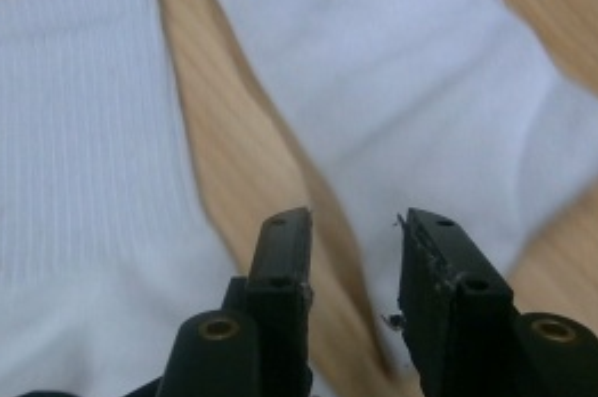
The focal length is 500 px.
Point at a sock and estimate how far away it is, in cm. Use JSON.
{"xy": [441, 94], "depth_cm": 16.2}
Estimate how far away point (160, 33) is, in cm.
16.0
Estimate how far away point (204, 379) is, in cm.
6.1
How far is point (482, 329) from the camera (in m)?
0.073
